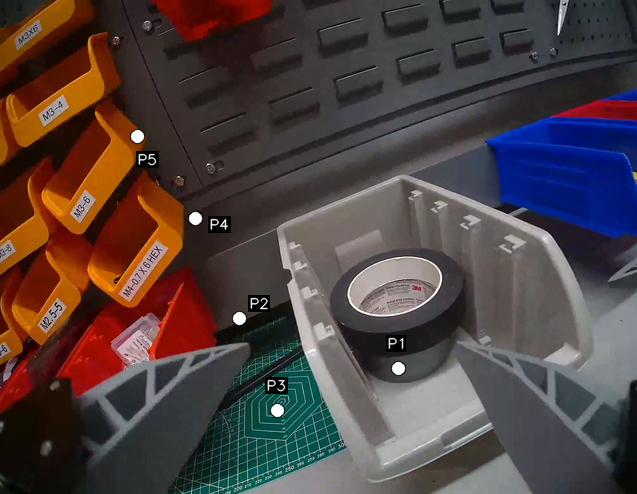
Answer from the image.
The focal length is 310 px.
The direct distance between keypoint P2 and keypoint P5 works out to 20.8 cm.
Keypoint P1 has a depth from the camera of 23.4 cm.
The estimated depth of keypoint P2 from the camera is 34.7 cm.
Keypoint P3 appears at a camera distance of 31.0 cm.
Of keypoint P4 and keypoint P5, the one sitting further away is keypoint P4.
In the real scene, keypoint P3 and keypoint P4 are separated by 22.4 cm, point to point.
